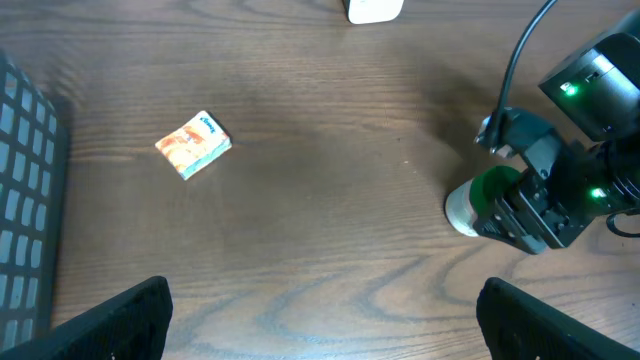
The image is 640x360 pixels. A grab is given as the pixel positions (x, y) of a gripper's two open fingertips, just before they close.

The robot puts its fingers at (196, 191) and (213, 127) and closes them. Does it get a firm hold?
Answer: No

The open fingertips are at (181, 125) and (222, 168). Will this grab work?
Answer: Yes

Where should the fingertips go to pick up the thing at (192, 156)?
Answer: [[175, 127], [220, 171]]

